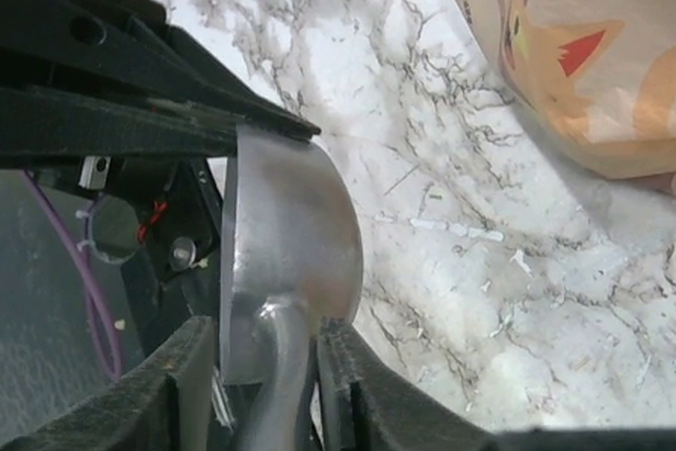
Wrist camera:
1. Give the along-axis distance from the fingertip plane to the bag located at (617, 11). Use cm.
11.5
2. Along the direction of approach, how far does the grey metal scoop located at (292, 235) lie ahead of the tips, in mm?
26
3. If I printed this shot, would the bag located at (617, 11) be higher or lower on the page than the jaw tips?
higher
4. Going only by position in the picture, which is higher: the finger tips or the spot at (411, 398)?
the finger tips
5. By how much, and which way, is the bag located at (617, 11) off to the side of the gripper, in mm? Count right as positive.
123
